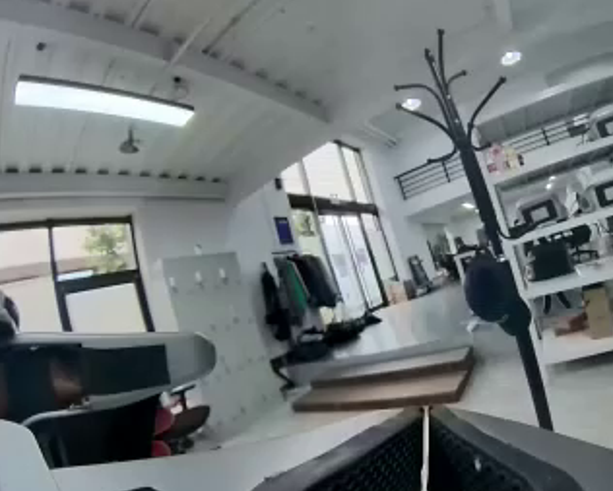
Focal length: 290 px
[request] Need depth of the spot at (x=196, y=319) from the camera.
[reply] 300.6 cm
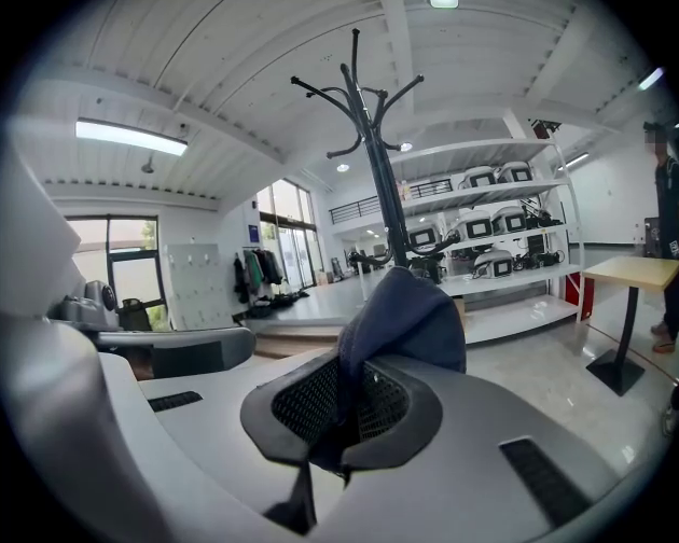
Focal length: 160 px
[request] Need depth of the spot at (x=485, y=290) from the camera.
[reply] 103.9 cm
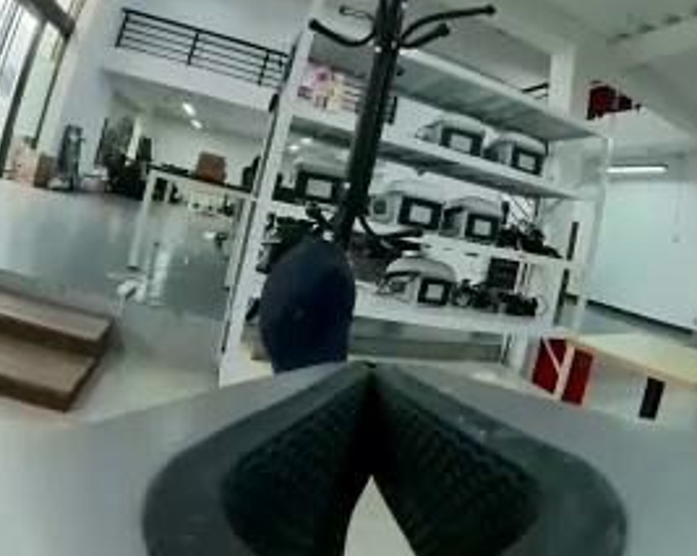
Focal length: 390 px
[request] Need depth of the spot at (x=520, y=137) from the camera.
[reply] 194.6 cm
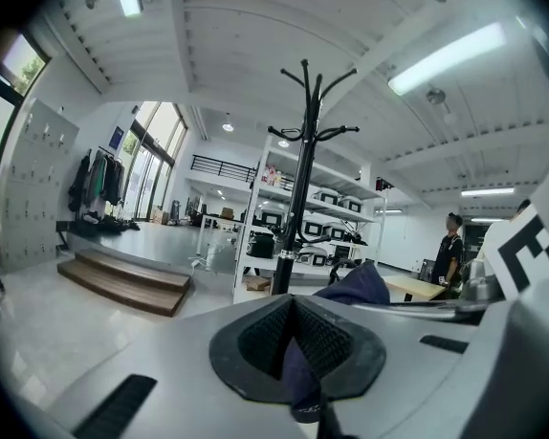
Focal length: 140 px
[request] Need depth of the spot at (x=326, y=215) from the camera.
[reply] 222.2 cm
